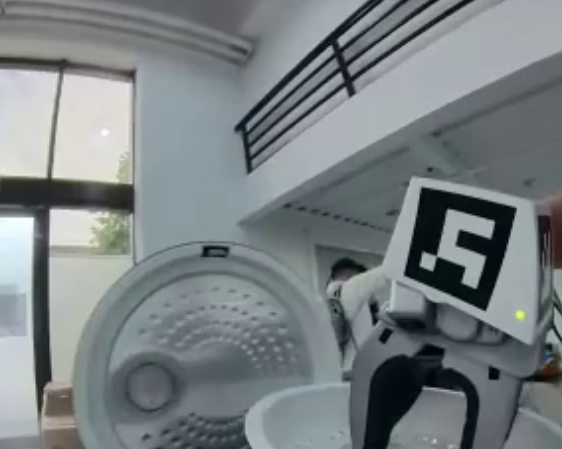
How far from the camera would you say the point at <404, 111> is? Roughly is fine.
I'd say 2.4m.

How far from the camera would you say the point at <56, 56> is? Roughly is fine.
I'd say 3.4m.

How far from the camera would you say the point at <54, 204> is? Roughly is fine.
I'd say 2.8m.

